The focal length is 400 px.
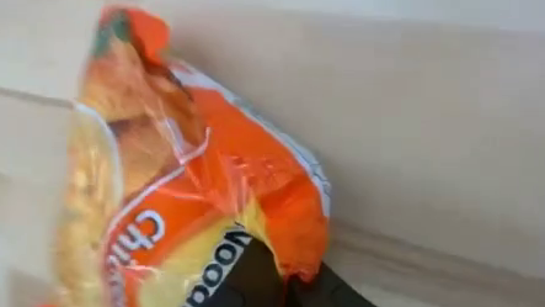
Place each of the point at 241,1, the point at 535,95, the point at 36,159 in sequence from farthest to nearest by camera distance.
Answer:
the point at 36,159 > the point at 241,1 > the point at 535,95

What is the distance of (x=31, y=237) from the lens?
0.620 ft

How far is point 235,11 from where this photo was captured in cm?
13.9

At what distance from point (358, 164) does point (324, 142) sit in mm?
13

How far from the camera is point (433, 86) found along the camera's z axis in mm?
124

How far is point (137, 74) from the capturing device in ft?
0.391

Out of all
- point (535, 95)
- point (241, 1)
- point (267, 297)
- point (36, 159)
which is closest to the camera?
point (267, 297)

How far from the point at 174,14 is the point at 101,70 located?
37 millimetres

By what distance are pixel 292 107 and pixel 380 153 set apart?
0.032m

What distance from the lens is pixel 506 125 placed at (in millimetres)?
120

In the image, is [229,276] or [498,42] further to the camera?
[498,42]

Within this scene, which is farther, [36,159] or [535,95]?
[36,159]

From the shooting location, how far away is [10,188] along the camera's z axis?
0.188 m

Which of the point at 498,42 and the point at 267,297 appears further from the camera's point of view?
the point at 498,42

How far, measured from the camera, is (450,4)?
12.0 centimetres

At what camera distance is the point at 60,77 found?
0.548ft

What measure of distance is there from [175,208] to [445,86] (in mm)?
85

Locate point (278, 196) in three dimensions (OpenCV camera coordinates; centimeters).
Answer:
(0.1, 1.0, 9.5)

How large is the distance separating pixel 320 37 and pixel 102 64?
0.228 feet

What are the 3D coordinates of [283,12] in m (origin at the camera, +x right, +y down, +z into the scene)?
(0.003, -0.045, 0.134)

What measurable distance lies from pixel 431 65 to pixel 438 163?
0.029 metres

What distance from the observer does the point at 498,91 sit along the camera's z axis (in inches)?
4.68

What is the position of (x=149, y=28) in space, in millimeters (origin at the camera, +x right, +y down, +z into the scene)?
(-39, -39, 125)
